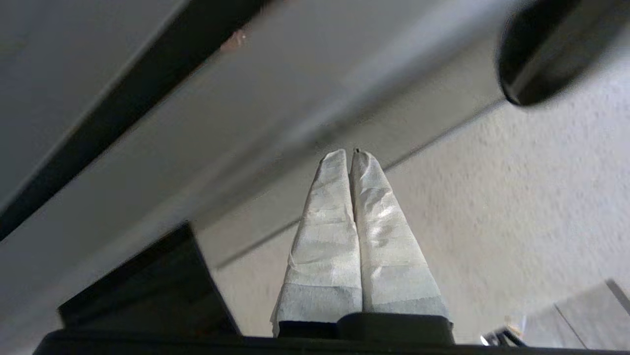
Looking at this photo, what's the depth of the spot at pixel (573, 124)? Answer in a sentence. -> Seen from the camera, the spot at pixel (573, 124) lies at a depth of 0.303 m.
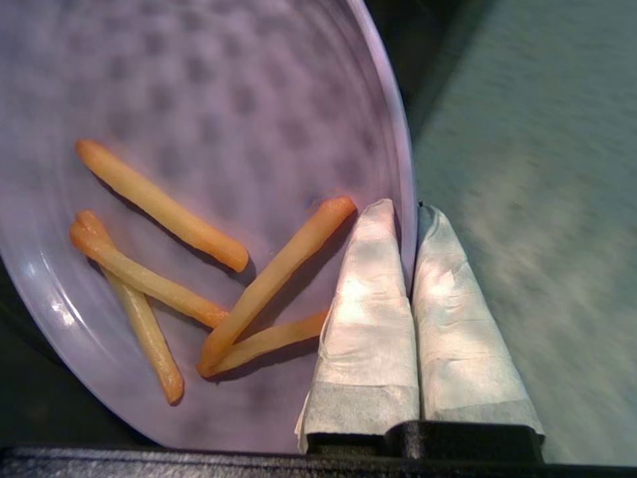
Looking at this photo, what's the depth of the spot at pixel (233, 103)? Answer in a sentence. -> Seen from the camera, the spot at pixel (233, 103) lies at a depth of 0.161 m.
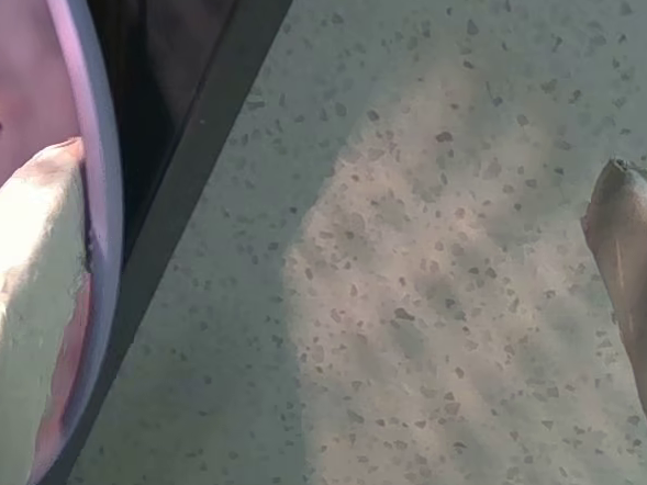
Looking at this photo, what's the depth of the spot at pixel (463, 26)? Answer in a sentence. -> Seen from the camera, the spot at pixel (463, 26) lies at a depth of 0.173 m.
